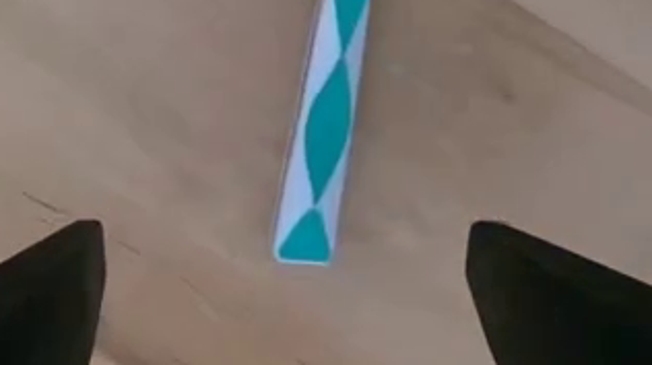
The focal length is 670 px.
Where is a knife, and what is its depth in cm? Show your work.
Pixel: (343, 31)
Opposite edges: (319, 9), (368, 17)
Apparent span = √((368 - 319)² + (17 - 9)²) = 50 px
Physical span ≈ 1.1 cm
Depth = focal length × physical span / apparent span = 670 × 1.1 / 50 = 14.7 cm
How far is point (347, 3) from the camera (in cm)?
14.7
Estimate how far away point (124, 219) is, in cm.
17.8
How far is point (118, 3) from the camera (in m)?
0.164
